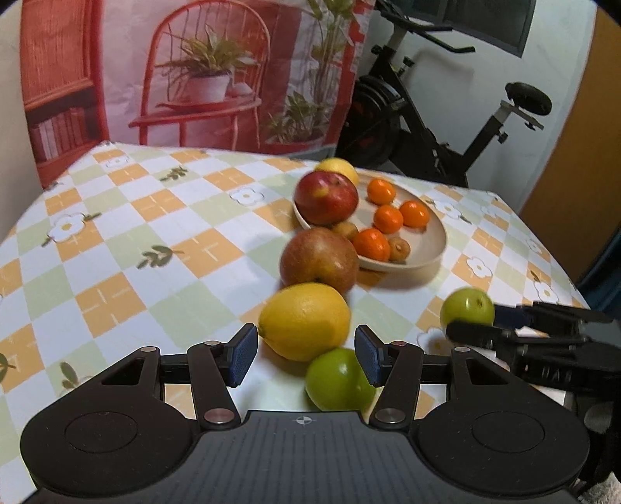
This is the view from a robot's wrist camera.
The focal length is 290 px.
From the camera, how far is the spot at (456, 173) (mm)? 1071 mm
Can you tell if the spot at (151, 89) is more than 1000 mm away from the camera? No
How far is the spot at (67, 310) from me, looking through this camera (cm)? 18.9 cm
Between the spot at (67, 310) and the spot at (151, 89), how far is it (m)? 0.660 m
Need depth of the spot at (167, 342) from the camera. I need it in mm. 196 mm
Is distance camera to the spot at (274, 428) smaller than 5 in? Yes
